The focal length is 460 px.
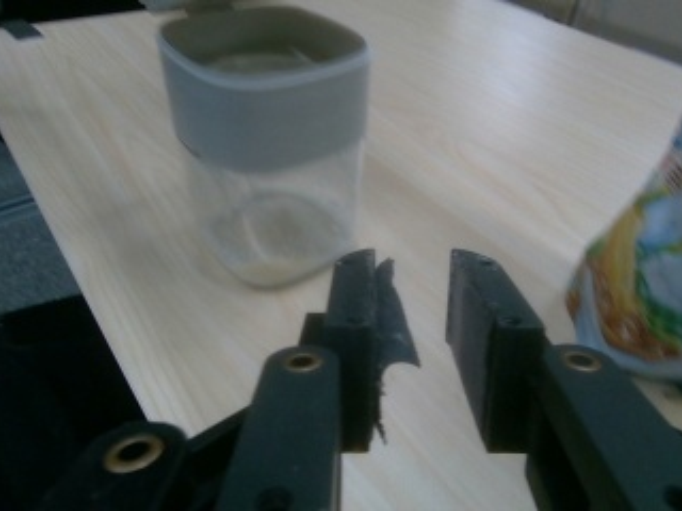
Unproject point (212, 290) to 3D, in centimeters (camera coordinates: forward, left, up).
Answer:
(22.5, 6.1, -1.7)

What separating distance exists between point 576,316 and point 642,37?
52.08 inches

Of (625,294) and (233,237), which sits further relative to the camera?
(233,237)

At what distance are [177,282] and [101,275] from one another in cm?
3.7

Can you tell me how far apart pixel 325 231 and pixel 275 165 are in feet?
0.172

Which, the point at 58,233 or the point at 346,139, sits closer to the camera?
the point at 346,139

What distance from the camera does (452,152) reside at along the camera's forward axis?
325 mm

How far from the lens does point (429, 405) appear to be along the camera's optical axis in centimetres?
18.3

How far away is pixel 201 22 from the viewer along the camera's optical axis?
0.631 ft

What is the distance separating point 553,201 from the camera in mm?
287

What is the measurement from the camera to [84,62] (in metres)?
0.403

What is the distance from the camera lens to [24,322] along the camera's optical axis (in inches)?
16.01

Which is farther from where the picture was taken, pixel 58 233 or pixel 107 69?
pixel 107 69

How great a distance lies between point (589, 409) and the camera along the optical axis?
0.186ft

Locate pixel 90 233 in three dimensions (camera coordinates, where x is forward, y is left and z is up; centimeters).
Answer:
(25.2, 13.1, 1.2)

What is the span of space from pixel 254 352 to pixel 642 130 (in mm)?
357

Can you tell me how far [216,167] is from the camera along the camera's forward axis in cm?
18.3

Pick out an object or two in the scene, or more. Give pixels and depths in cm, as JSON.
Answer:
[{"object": "jar", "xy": [263, 150], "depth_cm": 17.1}]
